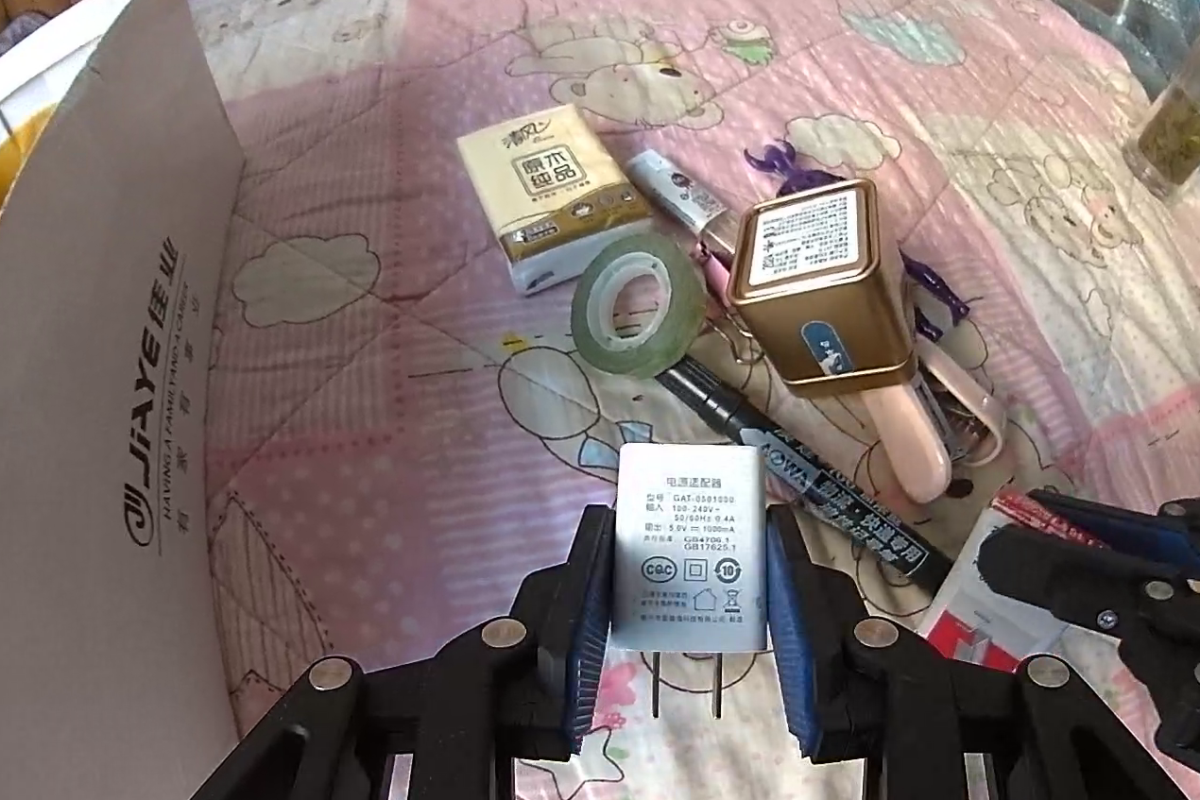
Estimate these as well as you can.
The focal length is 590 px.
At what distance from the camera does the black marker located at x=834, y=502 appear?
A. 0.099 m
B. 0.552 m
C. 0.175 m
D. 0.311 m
C. 0.175 m
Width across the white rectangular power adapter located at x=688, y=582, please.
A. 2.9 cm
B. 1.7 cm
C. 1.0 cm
A. 2.9 cm
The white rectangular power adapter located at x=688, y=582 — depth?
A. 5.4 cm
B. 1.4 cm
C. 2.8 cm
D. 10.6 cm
D. 10.6 cm
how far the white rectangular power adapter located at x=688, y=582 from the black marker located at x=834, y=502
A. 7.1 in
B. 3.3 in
B. 3.3 in
